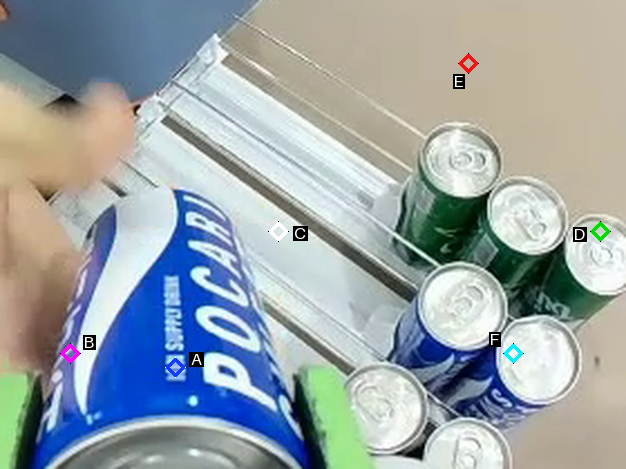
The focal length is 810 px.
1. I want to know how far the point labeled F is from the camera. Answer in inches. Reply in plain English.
The camera is separated from the point labeled F by 17.5 inches.
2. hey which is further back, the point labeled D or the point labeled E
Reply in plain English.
Of the point labeled D and the point labeled E, the one farther from the camera is the point labeled E.
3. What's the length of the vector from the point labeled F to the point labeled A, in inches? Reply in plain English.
The point labeled F and the point labeled A are 13.7 inches apart.
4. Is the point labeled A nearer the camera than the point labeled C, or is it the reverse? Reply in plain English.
Out of the point labeled A and the point labeled C, closest to the camera is the point labeled A.
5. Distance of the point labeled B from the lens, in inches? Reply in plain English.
From the lens, the point labeled B is about 5.5 inches away.
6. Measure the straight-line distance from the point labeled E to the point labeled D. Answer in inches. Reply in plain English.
Between the point labeled E and the point labeled D, the distance is 10.4 inches.
